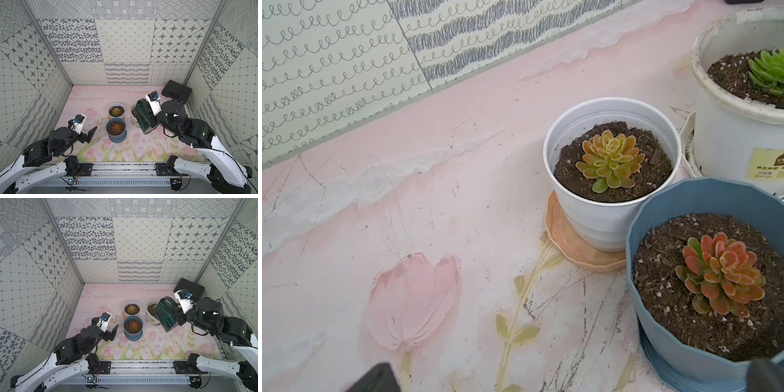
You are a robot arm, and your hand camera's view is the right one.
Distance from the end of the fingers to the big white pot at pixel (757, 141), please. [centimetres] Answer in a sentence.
The gap from the gripper tips to the big white pot at pixel (757, 141) is around 32.0 cm.
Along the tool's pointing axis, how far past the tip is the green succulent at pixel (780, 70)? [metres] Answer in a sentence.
Along the gripper's pointing direction, the green succulent at pixel (780, 70) lies ahead of the fingertips by 0.312 m.
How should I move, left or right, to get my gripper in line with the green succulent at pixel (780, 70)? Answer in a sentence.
To reach the green succulent at pixel (780, 70), the hand has to go right.
